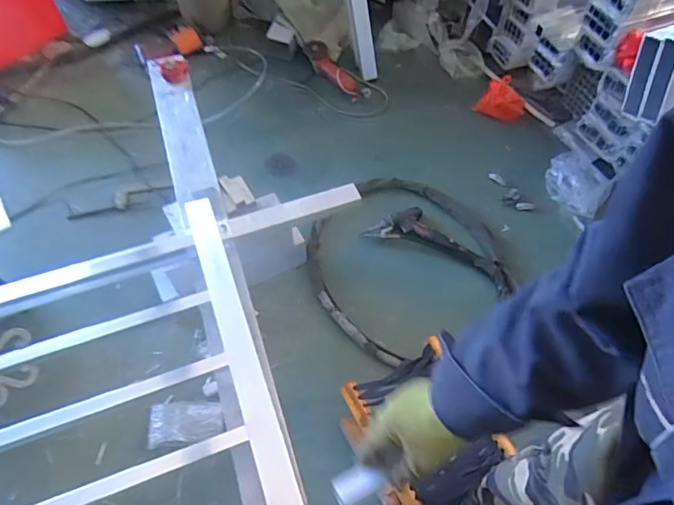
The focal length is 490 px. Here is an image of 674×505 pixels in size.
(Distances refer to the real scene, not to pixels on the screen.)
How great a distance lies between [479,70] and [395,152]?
57.7cm

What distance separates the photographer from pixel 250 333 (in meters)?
0.900

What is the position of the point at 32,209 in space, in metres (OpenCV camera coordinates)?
(-0.932, -0.133, 1.542)

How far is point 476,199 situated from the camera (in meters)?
1.609

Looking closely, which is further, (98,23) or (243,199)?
(98,23)

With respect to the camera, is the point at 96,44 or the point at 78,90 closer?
the point at 78,90

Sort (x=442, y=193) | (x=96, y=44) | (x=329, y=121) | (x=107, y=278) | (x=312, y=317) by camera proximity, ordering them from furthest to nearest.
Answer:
(x=96, y=44) → (x=329, y=121) → (x=442, y=193) → (x=312, y=317) → (x=107, y=278)

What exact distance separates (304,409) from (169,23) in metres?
1.630

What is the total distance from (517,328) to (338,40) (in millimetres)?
1756

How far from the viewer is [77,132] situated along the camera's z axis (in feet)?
5.654

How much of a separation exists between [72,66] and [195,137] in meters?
1.038

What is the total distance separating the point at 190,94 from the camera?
129.5 cm

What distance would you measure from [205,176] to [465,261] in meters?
0.808

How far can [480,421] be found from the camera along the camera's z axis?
484mm

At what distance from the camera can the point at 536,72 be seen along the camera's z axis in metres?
1.740

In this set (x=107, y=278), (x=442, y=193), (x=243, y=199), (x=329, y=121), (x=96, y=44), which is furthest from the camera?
(x=96, y=44)

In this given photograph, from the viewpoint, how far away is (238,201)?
1.211 metres

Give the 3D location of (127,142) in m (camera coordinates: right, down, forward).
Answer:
(-0.717, -0.378, 1.715)

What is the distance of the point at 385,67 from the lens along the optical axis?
194.8 centimetres

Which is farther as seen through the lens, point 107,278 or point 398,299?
point 398,299

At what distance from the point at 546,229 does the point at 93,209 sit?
4.637 ft

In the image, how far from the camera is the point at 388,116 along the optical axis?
1.825 m

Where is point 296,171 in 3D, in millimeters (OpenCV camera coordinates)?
(-138, -282, 1716)
